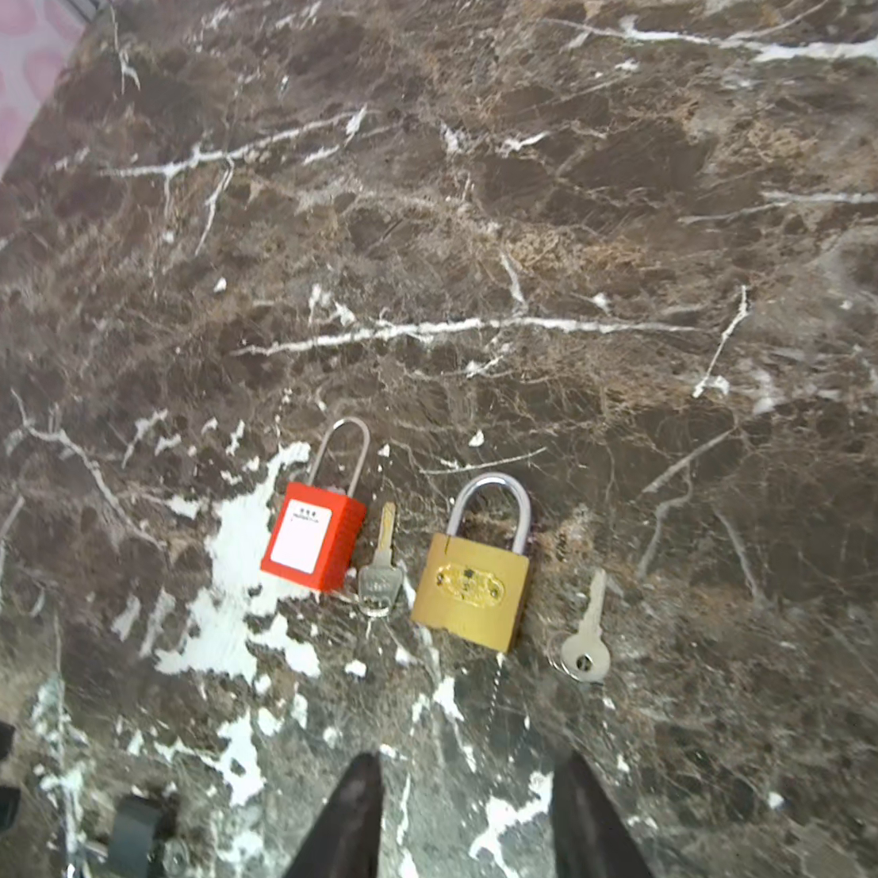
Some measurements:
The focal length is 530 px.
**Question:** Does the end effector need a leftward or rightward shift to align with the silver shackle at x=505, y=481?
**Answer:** Right

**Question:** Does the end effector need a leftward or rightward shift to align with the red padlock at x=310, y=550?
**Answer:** Left

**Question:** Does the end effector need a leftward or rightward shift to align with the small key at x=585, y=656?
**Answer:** Right

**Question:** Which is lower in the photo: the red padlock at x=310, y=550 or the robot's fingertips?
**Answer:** The robot's fingertips

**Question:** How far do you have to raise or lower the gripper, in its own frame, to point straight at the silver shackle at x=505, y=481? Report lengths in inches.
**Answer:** Down by 1.0 inches

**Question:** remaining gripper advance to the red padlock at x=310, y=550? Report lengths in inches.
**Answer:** 6.2 inches

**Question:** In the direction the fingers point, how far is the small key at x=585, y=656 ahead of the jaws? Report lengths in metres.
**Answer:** 0.104 metres

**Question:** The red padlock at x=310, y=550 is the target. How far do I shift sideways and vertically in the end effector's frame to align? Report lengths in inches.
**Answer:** Left by 2.8 inches, then down by 2.4 inches

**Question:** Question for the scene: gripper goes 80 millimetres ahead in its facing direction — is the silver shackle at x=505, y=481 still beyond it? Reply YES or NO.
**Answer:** YES

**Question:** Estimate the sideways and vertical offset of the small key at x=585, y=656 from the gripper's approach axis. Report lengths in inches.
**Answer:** Right by 2.1 inches, then down by 2.9 inches

